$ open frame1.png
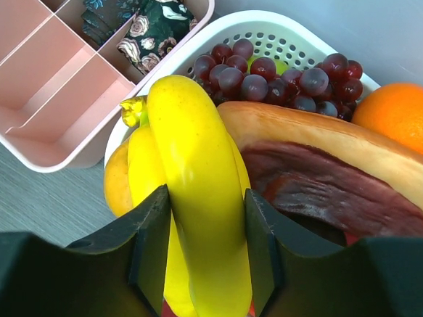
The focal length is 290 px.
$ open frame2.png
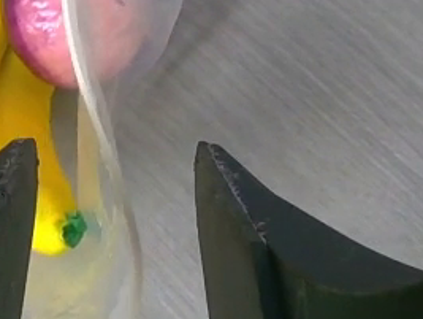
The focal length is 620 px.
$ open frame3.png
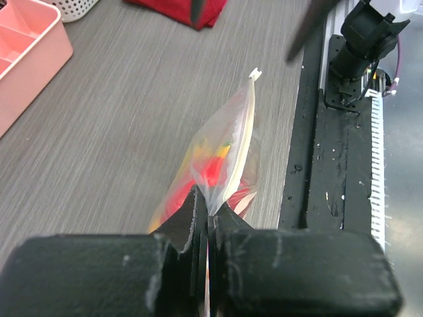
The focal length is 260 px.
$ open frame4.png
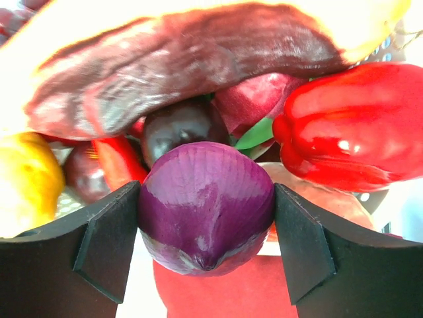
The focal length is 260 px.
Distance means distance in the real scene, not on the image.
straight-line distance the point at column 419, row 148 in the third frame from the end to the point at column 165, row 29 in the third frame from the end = 14.6 cm
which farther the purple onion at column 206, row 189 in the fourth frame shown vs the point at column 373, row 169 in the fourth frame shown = the point at column 373, row 169 in the fourth frame shown
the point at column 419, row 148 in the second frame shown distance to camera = 34.0 cm
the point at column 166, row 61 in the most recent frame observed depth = 15.2 cm
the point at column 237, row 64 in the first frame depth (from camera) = 23.2 cm
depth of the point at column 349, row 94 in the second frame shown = 34.0 cm
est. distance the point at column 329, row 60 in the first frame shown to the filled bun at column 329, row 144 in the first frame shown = 7.7 cm
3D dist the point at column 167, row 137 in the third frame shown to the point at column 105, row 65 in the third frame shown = 20.4 cm
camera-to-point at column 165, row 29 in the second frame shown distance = 33.5 cm
